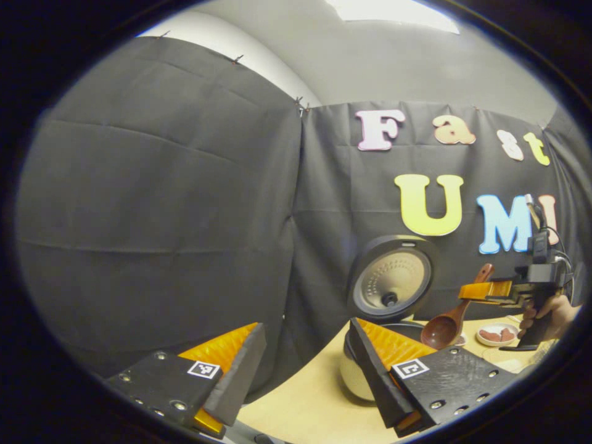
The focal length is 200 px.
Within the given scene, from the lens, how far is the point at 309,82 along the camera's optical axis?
7.919ft

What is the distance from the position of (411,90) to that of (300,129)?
227.8cm

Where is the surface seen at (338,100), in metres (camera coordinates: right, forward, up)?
(0.692, 2.706, 2.366)

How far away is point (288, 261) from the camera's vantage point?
1041 mm

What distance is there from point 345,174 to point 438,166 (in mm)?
522

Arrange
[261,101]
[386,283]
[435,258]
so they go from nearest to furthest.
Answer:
[435,258], [386,283], [261,101]

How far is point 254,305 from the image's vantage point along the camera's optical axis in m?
0.83

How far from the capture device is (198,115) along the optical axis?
0.61m

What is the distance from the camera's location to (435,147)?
81.6cm

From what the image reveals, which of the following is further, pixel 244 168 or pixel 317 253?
pixel 317 253

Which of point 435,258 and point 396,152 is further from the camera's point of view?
point 396,152

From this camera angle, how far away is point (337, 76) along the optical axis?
83.38 inches

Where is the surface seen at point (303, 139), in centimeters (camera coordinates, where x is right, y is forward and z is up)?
(4.0, 118.5, 61.1)

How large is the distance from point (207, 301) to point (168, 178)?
523 millimetres

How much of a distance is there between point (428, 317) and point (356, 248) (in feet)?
1.82

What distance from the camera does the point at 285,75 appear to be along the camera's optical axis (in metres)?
1.99

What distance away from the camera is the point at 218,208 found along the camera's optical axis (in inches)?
28.61
